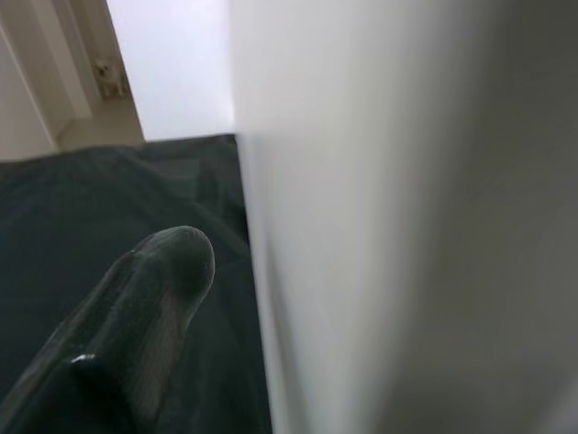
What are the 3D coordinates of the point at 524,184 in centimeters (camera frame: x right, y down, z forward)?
(3.1, -0.4, 4.9)

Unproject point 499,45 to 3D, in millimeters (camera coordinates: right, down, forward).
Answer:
(25, -20, 43)

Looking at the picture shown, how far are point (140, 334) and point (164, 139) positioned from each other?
48.1 cm

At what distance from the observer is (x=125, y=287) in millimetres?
67

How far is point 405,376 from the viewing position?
0.07 m

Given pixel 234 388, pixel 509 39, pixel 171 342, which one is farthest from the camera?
pixel 234 388

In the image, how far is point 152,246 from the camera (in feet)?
0.26

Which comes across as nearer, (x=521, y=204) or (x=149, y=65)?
(x=521, y=204)

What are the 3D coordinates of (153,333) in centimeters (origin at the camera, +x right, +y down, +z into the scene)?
(-2.4, 2.0, 6.5)

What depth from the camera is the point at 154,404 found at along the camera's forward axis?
0.07 meters

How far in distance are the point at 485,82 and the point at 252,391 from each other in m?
0.23

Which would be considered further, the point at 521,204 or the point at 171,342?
the point at 171,342

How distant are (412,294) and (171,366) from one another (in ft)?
0.15

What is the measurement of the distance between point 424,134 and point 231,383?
0.23m

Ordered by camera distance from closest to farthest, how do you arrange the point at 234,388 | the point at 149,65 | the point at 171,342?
the point at 171,342
the point at 234,388
the point at 149,65

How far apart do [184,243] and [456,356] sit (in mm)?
59

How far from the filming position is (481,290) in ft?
0.18

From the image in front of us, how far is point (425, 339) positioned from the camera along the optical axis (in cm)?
6.2

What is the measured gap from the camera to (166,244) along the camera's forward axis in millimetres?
82

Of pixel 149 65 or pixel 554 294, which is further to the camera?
pixel 149 65

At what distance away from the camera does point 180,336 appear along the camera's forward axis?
0.250 feet

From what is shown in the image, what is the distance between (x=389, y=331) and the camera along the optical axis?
0.213ft
